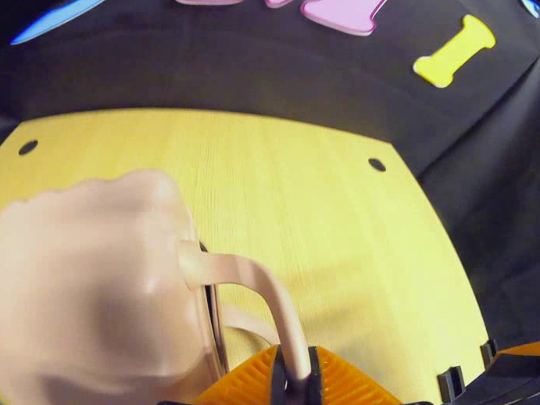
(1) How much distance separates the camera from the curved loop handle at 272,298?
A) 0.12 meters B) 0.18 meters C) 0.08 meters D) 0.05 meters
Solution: A
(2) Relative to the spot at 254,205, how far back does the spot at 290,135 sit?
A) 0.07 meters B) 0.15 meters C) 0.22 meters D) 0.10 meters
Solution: B
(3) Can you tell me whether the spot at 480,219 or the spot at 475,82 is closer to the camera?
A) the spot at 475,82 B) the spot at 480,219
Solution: A
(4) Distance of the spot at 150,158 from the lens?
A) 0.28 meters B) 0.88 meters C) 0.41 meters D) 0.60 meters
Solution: C
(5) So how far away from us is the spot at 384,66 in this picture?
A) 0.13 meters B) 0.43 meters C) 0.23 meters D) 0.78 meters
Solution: B
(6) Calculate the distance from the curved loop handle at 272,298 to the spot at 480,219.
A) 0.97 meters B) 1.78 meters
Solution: A
